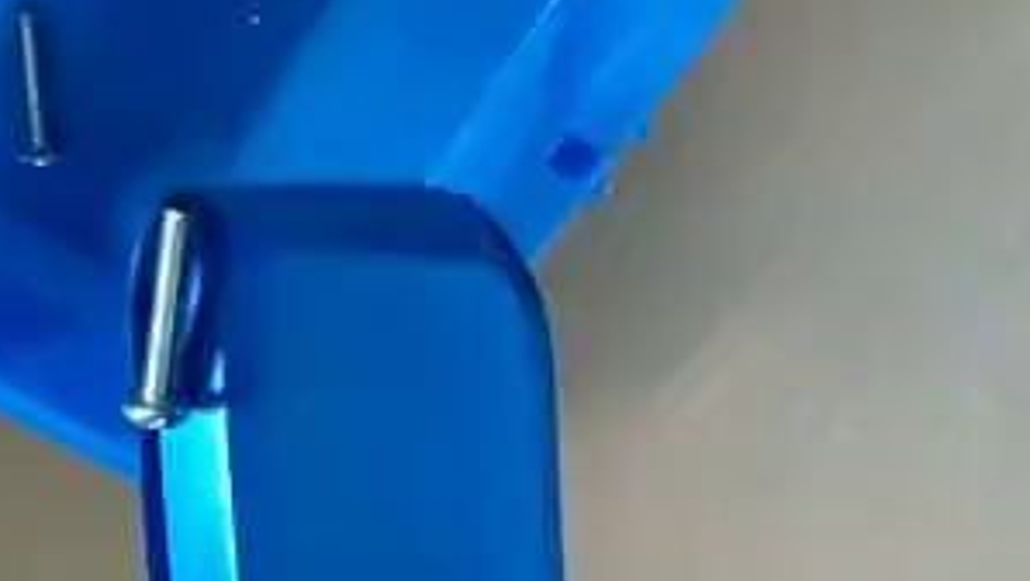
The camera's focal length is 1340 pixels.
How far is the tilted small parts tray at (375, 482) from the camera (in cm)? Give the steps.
Real size ≈ 5.0 cm
Opposite edges: (146, 559), (560, 539)
Apparent size = √((560 − 146)² + (559 − 539)²) = 414 px
Distance from the camera = focal length × real size / apparent size = 1340 × 5.0 / 414 = 16.2 cm
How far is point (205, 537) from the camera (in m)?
0.155
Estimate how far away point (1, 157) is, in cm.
28.5
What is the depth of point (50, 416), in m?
0.269
